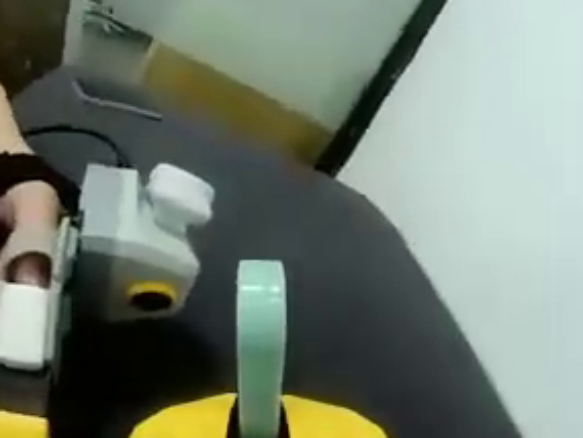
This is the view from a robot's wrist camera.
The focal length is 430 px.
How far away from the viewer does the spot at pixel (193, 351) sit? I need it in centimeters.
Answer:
Estimated at 30.5 centimeters.
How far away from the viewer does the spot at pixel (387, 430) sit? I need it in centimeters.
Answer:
Estimated at 33.9 centimeters.
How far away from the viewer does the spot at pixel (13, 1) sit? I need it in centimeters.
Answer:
Estimated at 79.7 centimeters.
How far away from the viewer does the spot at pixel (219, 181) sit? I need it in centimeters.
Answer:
Estimated at 58.7 centimeters.
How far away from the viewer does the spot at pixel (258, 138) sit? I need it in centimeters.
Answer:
Estimated at 113.5 centimeters.
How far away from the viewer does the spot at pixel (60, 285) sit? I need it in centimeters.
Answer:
Estimated at 15.3 centimeters.
